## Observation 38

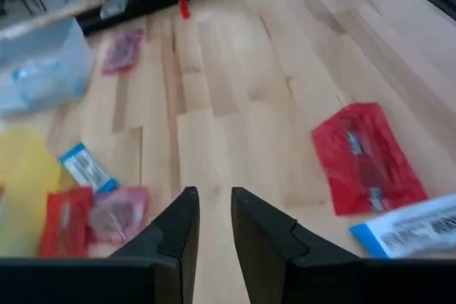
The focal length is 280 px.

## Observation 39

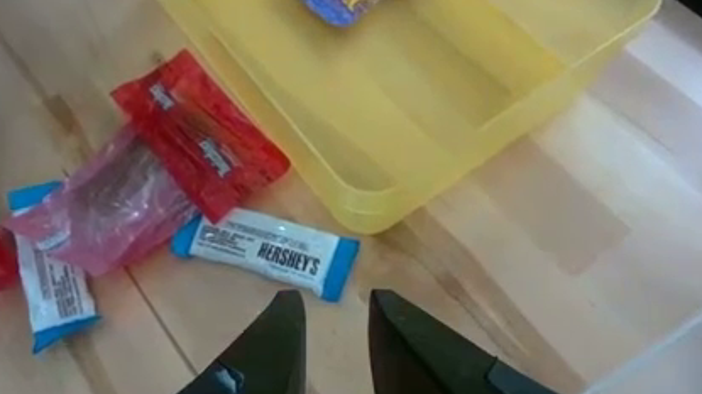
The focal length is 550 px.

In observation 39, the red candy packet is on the left.
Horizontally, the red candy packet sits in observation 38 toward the right.
